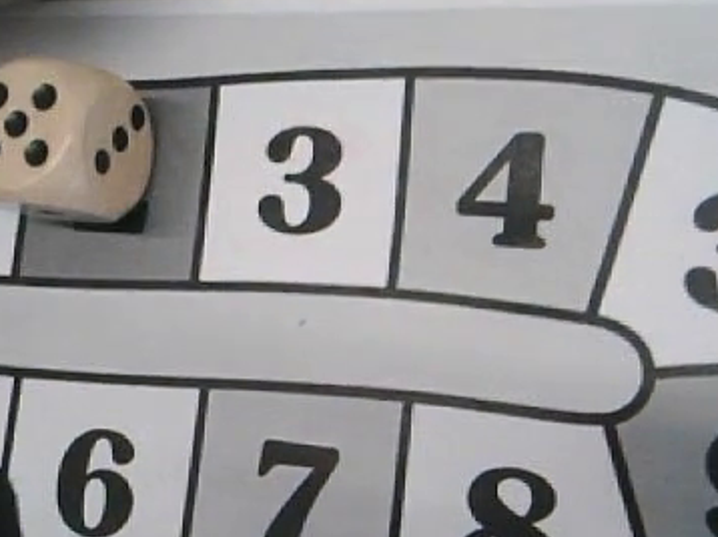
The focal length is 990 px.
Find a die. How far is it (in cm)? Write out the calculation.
Position in the image: (59, 143)
Edge pixels: (44, 212), (74, 63)
Apparent span = sqrt((74 - 44)^2 + (212 - 63)^2) = 152 px
Actual span ≈ 3.1 cm
Distance from the camera = focal length * actual span / apparent span = 990 * 3.1 / 152 = 20.2 cm
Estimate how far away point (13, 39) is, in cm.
23.6
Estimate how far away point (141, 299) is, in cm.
21.8
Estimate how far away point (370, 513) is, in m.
0.196
